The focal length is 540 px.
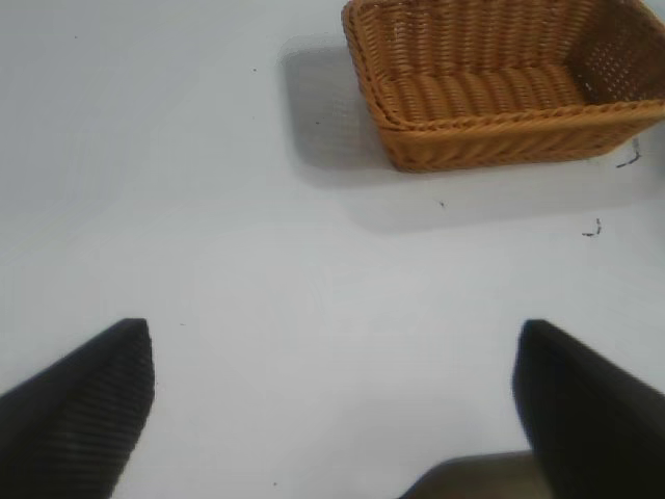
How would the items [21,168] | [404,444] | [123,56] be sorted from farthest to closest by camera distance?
[123,56] > [21,168] > [404,444]

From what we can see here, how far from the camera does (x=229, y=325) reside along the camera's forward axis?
0.359 m

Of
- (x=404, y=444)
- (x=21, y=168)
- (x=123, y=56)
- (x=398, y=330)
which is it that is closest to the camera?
(x=404, y=444)

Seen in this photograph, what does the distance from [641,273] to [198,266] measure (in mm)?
319

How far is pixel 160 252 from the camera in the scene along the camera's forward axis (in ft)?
1.289

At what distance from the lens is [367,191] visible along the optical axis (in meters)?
0.429

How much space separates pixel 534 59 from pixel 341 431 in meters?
0.393

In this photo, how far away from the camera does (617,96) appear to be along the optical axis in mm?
466

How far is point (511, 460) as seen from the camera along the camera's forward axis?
31.0cm

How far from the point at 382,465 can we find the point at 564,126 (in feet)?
0.844

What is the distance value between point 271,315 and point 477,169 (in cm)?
20.9

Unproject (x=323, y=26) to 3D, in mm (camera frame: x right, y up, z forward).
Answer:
(-16, 216, 555)

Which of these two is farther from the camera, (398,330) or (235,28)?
(235,28)

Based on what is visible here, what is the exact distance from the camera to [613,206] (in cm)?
42.7

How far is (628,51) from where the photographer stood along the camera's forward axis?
1.495 ft

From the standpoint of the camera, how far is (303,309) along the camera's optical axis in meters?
0.367

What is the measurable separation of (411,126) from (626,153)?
8.45 inches

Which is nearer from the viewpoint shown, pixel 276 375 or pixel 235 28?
pixel 276 375

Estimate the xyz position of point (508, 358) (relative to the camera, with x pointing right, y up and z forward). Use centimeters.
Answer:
(10.9, -7.9, 34.8)

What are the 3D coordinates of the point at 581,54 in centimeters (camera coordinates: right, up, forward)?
(22.7, 17.0, 50.7)

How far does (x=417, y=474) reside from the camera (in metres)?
0.307

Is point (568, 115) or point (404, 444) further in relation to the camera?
point (568, 115)

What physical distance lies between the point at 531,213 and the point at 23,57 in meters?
0.479
